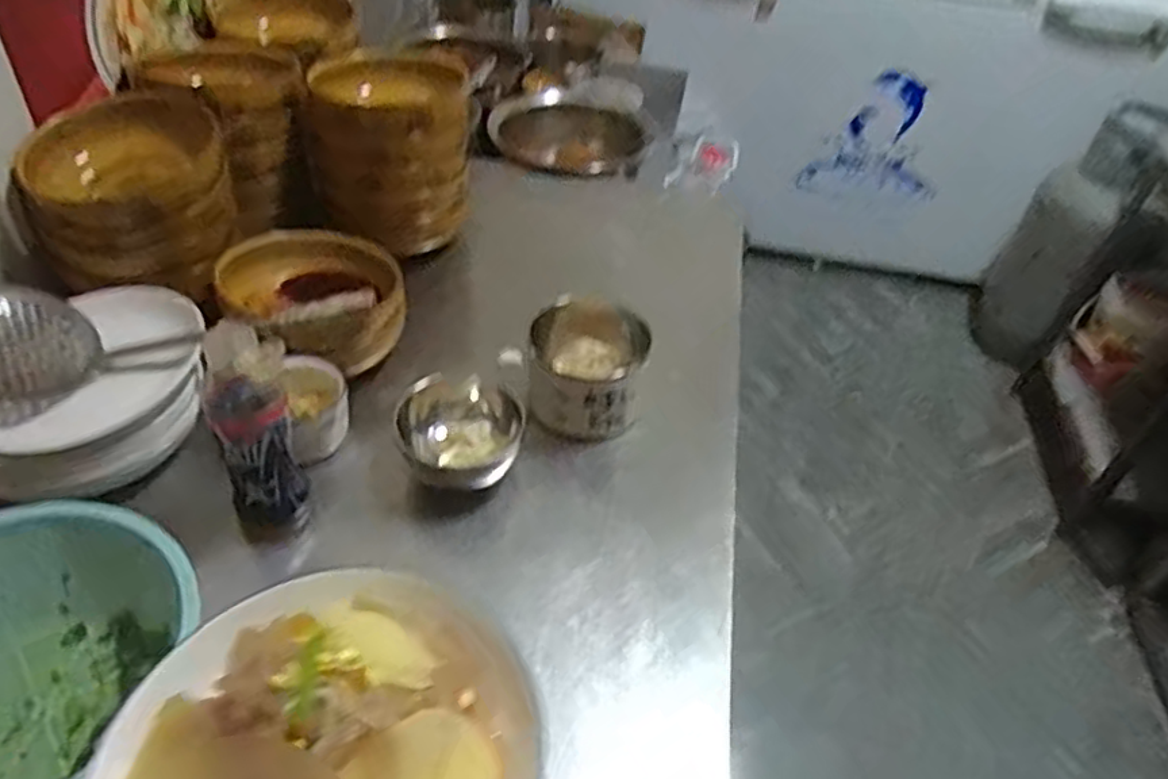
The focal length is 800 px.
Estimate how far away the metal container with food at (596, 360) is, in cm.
89.0
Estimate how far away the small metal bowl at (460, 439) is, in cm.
81.8
